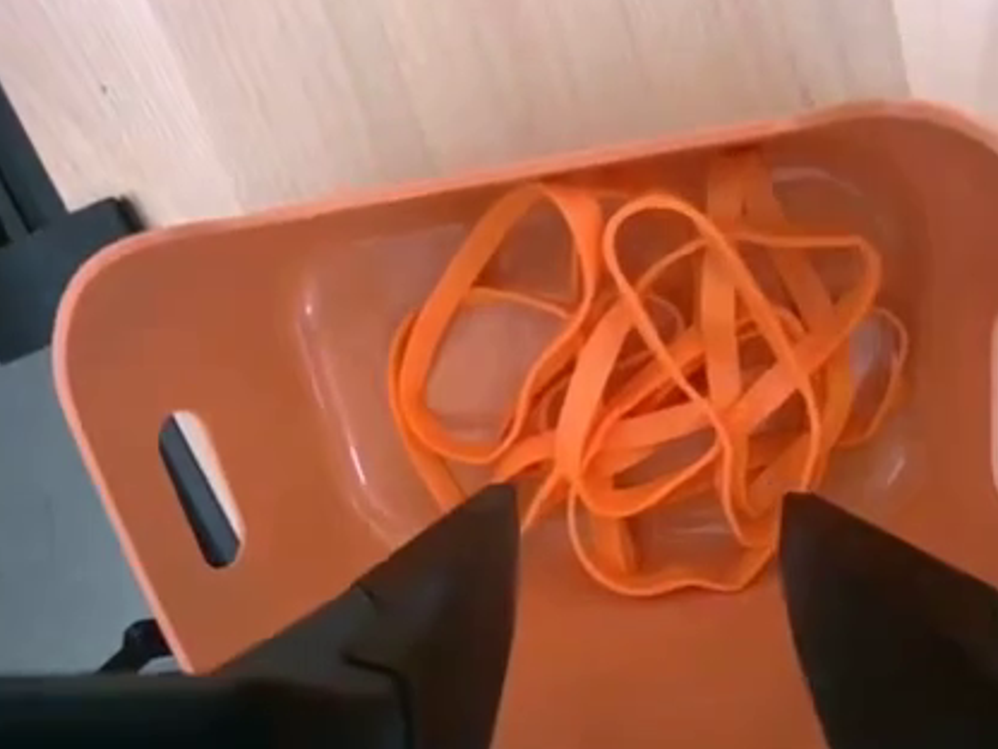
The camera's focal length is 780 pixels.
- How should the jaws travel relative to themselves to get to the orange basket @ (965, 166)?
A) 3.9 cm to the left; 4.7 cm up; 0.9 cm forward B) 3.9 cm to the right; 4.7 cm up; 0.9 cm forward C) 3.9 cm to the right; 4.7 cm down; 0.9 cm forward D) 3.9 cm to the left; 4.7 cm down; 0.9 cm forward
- B) 3.9 cm to the right; 4.7 cm up; 0.9 cm forward
